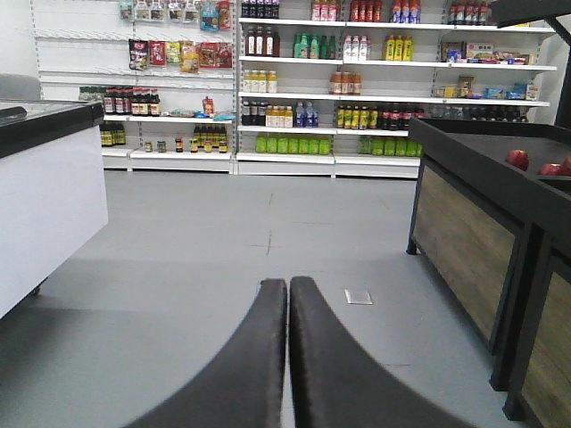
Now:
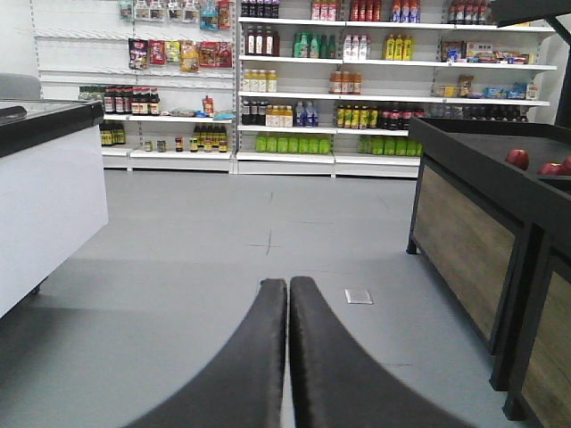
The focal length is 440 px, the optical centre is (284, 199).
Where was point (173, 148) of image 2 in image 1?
[173, 149]
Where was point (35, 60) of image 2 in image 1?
[35, 60]
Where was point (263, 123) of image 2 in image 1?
[263, 123]
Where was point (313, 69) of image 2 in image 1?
[313, 70]
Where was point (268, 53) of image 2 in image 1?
[269, 53]
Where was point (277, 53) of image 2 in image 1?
[278, 53]
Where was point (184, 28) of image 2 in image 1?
[184, 29]
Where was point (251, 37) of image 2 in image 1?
[251, 37]
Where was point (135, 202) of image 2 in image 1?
[135, 203]
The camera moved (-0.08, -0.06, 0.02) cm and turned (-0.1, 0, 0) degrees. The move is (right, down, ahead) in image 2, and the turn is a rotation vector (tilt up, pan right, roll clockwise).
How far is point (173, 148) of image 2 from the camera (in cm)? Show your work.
Same point in image 1: (173, 149)
Lens distortion: small
Corrected for the turn = (173, 149) rotated by (0.1, 0, 0) degrees = (173, 148)
Parallax in x = 173 - 173 = 0 px, too small to triangulate
Depth by eye: about 418.4 cm
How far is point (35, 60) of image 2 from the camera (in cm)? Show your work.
Same point in image 1: (35, 60)
Lens distortion: small
Corrected for the turn = (35, 60) rotated by (0.1, 0, 0) degrees = (35, 59)
Parallax in y = 59 - 60 = -1 px, too small to triangulate
Depth by eye: about 406.2 cm
